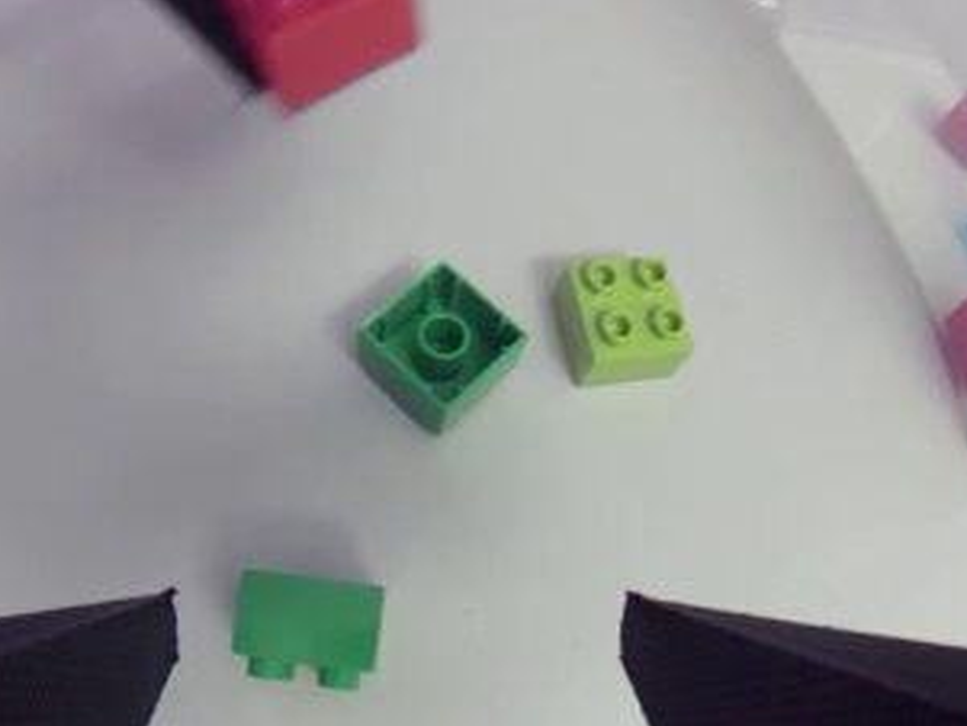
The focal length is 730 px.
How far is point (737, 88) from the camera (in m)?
0.26
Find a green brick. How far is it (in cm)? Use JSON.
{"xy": [618, 300], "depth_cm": 19.8}
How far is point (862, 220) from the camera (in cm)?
24.4
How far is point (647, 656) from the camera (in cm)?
9.7
